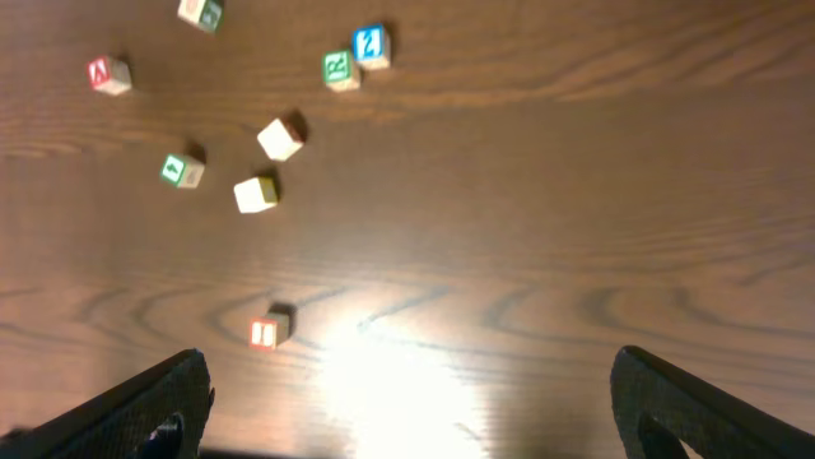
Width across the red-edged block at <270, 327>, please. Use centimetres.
around 4.0 cm
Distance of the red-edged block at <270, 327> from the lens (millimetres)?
around 445 mm
